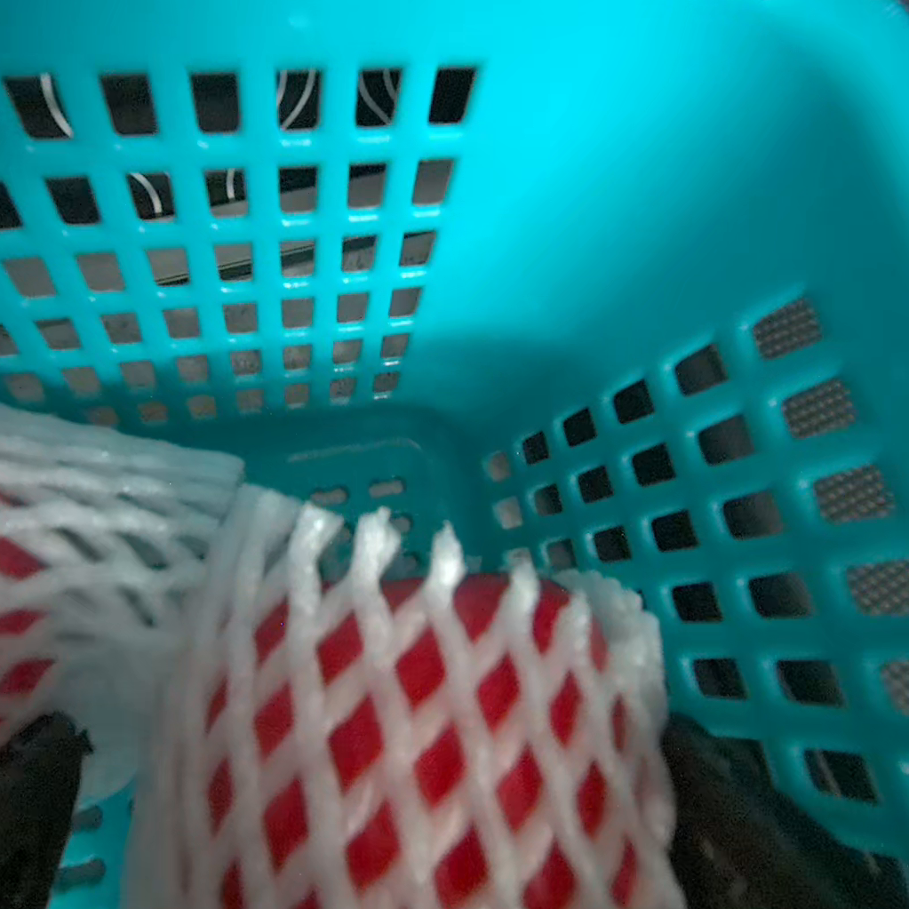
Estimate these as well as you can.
Operator: Please say whether the teal basket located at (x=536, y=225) lies to the right of the robot's hand. Return a boolean.
Robot: True
Operator: How far forward is the teal basket, measured from the fingertips along where the gripper points, in mm? Tell me briefly.
Robot: 46 millimetres forward.
